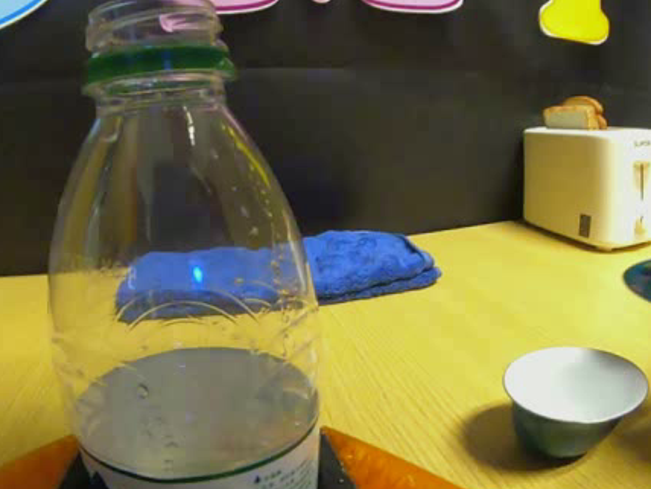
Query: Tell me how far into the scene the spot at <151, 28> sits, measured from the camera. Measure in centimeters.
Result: Roughly 8.5 centimeters from the viewpoint.
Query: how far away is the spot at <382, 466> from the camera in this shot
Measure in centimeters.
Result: Roughly 12.3 centimeters from the viewpoint.
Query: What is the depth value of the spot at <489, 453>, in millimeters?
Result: I'd say 254 millimeters.
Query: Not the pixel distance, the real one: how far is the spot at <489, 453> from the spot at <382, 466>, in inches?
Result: Roughly 6.7 inches.
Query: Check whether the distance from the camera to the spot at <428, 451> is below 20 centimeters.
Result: no
